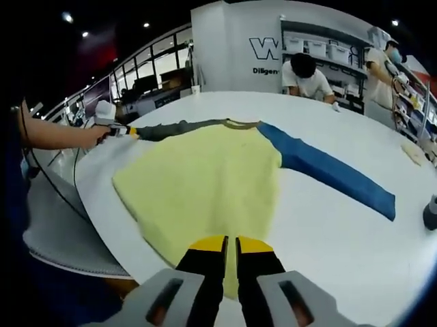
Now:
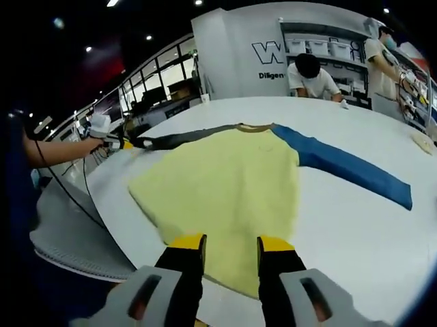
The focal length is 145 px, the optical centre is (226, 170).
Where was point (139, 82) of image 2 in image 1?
[132, 69]
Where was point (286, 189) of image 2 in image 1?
[266, 190]
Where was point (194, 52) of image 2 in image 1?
[190, 42]
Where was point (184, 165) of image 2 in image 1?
[167, 159]
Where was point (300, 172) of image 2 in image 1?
[282, 174]
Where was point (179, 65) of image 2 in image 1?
[173, 54]
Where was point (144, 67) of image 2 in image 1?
[138, 55]
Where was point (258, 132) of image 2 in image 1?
[244, 129]
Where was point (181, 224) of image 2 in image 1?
[162, 220]
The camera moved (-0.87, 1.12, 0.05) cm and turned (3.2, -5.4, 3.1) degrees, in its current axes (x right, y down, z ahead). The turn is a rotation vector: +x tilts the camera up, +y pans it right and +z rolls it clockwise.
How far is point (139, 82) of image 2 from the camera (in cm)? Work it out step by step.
In image 1: (132, 69)
Lens distortion: too large to triangulate
Depth by eye ≈ 391.8 cm
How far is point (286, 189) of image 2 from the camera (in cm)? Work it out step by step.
In image 1: (266, 190)
Lens distortion: small
Corrected for the turn = (266, 190) rotated by (-3.2, 5.4, -3.1) degrees = (283, 196)
Disparity in y = 196 - 189 = 7 px, too small to triangulate
Depth by eye ≈ 22.0 cm
